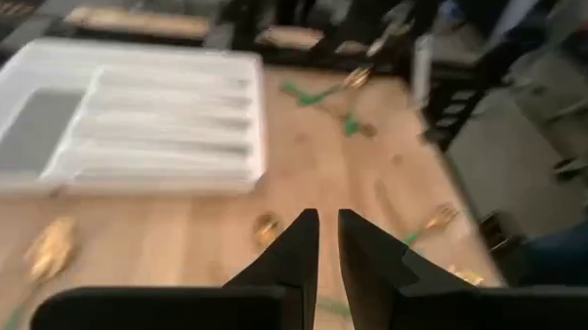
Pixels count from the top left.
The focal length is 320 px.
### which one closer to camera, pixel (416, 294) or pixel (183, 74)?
pixel (416, 294)

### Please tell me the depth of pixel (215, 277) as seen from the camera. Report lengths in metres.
around 0.371m

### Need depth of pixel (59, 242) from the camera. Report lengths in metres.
around 0.352m

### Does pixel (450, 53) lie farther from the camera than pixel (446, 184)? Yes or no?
yes

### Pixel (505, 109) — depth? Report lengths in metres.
around 2.155m

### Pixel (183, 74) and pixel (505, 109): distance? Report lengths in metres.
around 2.310m

